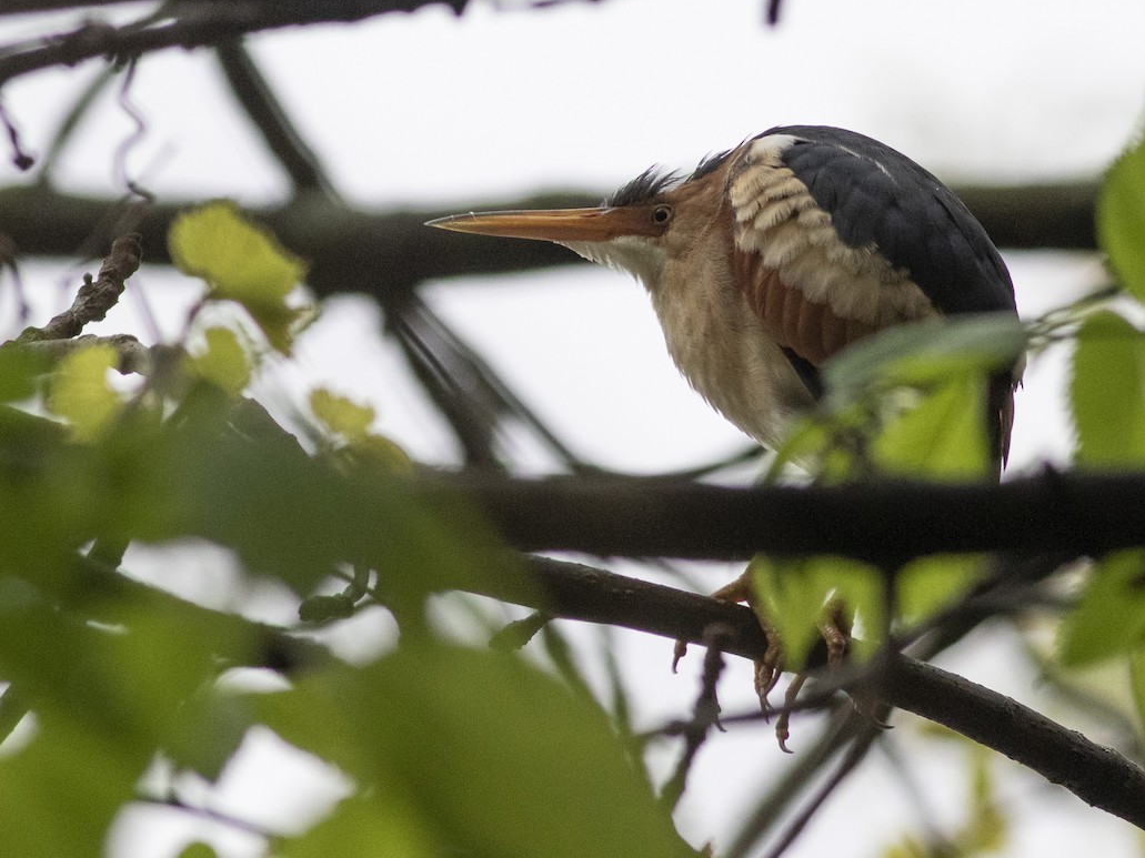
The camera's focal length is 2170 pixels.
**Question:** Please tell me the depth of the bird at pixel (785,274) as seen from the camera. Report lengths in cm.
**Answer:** About 55.4cm.

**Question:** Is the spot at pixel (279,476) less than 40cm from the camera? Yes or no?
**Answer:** yes

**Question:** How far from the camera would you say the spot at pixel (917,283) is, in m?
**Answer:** It's 0.542m away.

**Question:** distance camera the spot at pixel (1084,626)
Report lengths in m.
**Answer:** Depth: 0.330m.

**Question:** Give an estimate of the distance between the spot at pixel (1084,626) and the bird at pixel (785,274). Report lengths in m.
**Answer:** Roughly 0.236m in a straight line.

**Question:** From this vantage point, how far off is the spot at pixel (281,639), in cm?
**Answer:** About 27.8cm.

